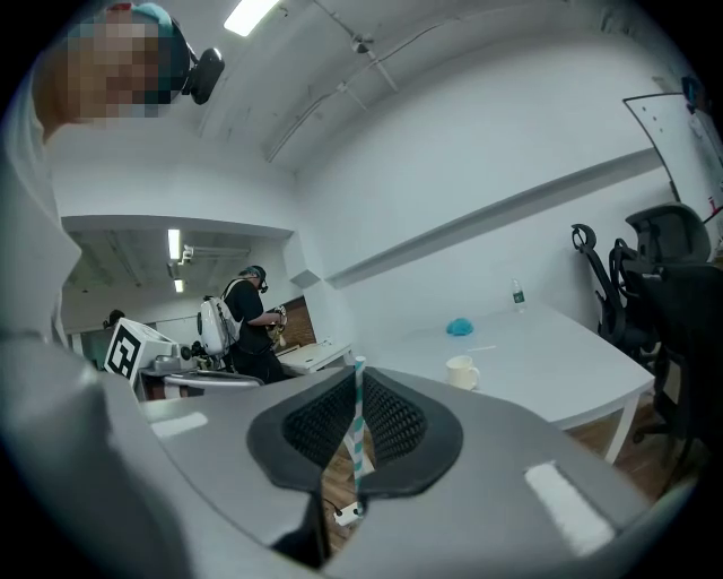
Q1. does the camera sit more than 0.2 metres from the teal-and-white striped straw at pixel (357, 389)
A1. No

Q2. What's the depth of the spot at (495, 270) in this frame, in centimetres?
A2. Approximately 110.7 centimetres

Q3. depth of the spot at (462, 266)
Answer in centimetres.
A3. Approximately 125.1 centimetres

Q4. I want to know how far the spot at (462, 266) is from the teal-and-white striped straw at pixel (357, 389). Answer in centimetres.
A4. Approximately 142.6 centimetres

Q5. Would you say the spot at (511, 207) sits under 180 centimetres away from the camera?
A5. Yes

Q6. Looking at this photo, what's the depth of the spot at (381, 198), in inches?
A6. Approximately 57.5 inches

